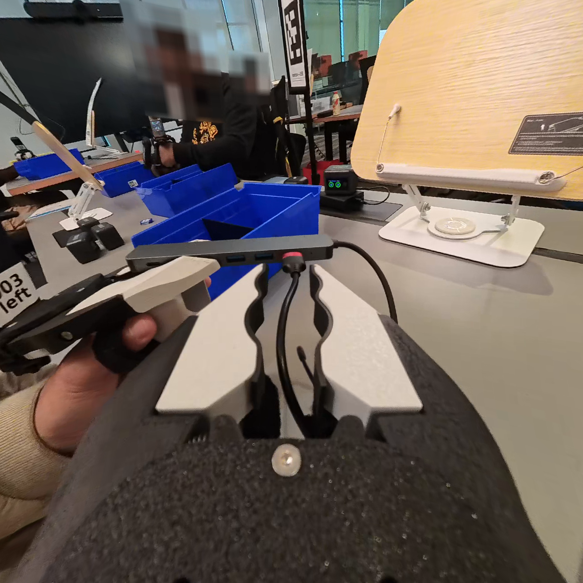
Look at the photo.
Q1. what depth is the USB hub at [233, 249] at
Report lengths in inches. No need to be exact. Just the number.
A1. 6

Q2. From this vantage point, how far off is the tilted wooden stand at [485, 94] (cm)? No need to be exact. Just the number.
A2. 30

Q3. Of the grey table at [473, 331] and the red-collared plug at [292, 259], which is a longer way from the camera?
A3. grey table

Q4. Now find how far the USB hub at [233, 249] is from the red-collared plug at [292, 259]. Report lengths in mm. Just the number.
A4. 41

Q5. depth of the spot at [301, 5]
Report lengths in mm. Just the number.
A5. 760

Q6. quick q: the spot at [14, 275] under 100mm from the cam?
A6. no

